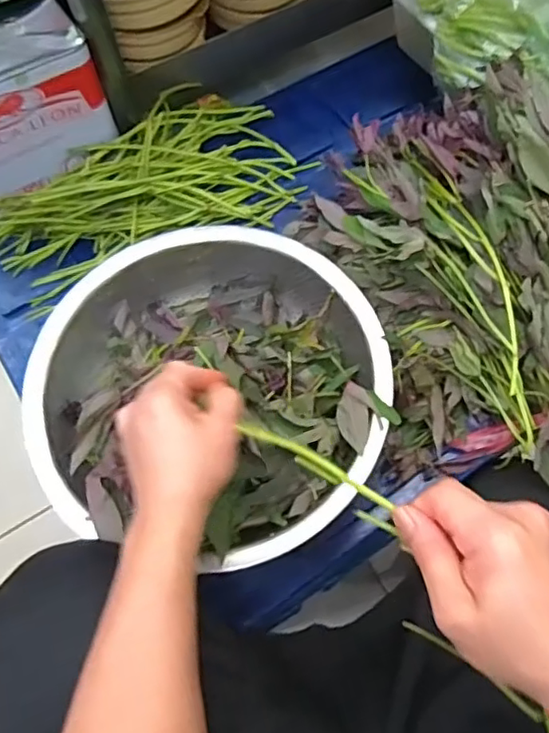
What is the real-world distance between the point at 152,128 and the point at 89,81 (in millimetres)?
88

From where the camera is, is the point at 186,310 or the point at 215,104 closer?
the point at 186,310

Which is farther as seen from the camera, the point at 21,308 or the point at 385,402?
the point at 21,308

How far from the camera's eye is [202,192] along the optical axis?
2.431ft

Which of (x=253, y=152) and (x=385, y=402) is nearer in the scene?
(x=385, y=402)

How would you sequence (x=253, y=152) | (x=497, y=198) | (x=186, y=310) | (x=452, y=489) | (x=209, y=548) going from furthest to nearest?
1. (x=253, y=152)
2. (x=186, y=310)
3. (x=497, y=198)
4. (x=209, y=548)
5. (x=452, y=489)

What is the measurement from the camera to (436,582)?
1.074ft

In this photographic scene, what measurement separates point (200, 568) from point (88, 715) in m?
0.169

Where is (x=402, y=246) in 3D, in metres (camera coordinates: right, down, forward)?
(0.135, -0.127, 0.601)

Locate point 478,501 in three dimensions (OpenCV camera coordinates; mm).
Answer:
(114, 75, 323)

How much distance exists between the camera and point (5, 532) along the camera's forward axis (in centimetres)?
127.5

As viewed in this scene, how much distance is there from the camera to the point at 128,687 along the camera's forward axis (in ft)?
1.197

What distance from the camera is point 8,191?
0.782 m

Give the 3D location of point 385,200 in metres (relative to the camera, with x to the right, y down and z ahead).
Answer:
(0.128, -0.192, 0.656)

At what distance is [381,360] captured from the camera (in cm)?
59.0

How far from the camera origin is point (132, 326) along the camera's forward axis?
674 mm

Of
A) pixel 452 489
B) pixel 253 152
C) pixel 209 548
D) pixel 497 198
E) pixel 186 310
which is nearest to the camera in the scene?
pixel 452 489

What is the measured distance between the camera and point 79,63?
26.48 inches

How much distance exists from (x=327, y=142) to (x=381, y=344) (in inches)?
15.07

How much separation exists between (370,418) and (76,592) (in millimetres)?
288

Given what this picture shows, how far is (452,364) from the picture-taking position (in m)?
0.635

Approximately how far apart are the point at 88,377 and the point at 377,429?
0.324m

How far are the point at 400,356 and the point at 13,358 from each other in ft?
1.495
